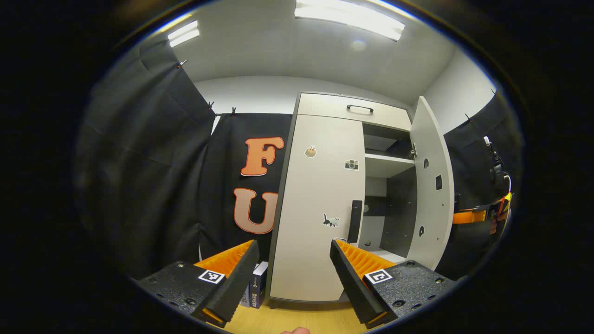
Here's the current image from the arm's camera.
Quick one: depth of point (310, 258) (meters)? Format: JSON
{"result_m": 0.379}
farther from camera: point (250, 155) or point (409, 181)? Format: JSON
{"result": "point (250, 155)"}
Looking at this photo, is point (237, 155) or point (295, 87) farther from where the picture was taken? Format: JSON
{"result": "point (295, 87)"}
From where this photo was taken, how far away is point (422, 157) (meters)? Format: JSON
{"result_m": 0.398}
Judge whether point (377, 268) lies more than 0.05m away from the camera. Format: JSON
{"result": true}
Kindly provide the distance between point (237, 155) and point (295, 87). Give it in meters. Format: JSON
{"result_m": 1.702}
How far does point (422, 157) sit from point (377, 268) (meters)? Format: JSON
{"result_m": 0.537}
